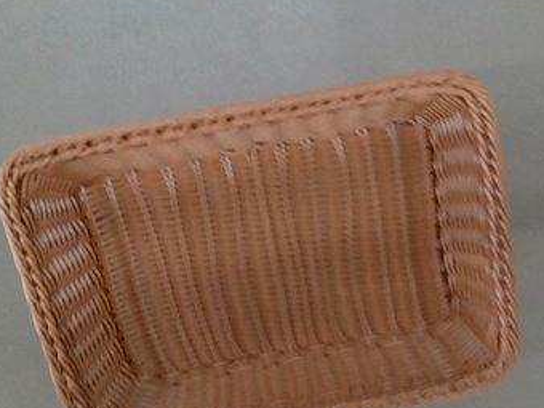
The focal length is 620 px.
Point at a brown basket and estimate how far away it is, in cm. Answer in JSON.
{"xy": [263, 263], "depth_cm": 49.6}
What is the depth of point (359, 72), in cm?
47.2
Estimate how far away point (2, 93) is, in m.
0.460
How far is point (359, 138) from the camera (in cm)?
47.5
